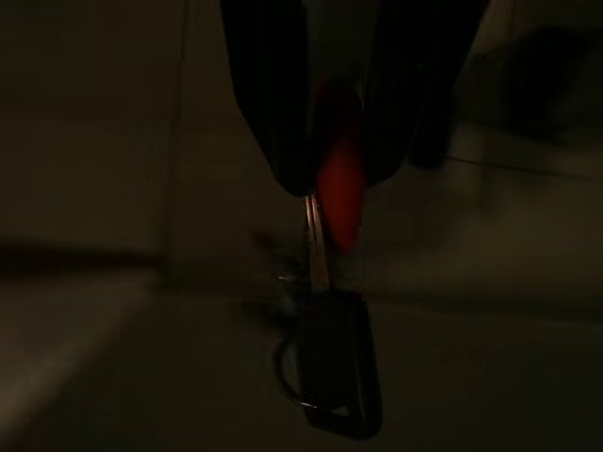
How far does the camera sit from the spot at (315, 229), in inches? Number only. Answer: 3.7
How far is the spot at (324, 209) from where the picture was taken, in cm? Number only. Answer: 8.5
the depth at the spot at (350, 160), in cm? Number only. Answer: 8.1
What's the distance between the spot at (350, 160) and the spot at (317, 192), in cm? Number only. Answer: 1.0
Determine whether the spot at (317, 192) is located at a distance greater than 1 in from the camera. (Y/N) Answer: Y
